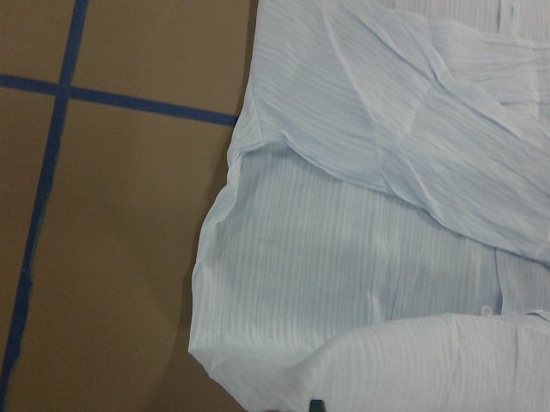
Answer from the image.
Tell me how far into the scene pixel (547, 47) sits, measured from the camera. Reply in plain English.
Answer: The depth is 407 mm.
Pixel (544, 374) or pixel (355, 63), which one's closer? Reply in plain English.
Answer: The closer one is pixel (544, 374).
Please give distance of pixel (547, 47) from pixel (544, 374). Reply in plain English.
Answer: Somewhere around 322 mm.
